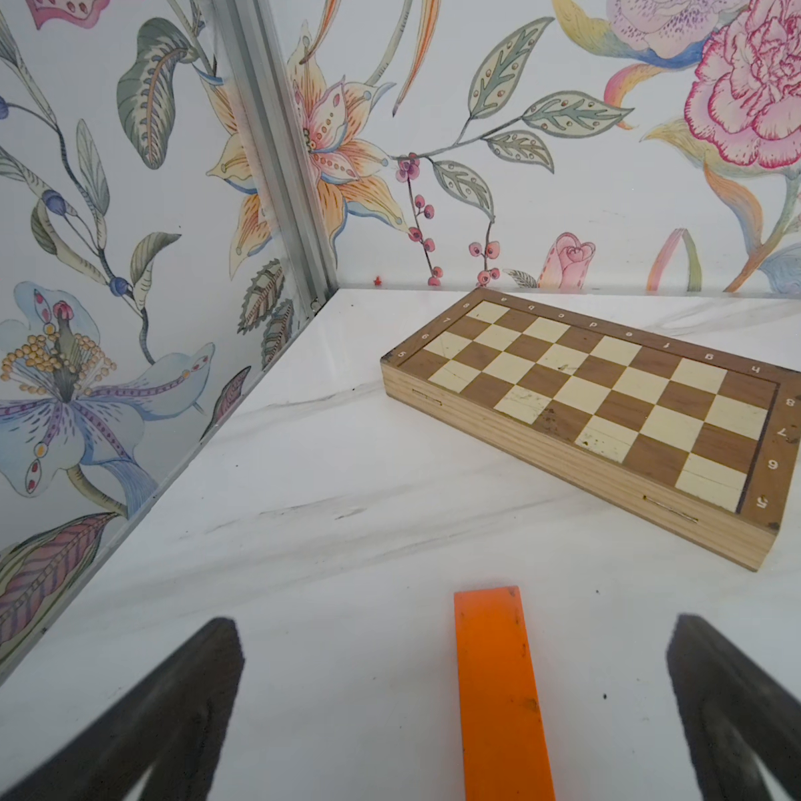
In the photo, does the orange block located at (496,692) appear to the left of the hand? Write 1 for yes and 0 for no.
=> 0
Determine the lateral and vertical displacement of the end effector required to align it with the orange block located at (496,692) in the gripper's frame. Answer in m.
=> right: 0.015 m, down: 0.080 m
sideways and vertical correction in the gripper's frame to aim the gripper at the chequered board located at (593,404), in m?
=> right: 0.078 m, down: 0.036 m
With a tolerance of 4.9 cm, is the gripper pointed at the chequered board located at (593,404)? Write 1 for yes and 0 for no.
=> 0
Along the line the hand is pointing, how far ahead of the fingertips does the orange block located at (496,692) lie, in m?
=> approximately 0.039 m
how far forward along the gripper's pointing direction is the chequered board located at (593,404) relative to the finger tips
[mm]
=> approximately 165 mm
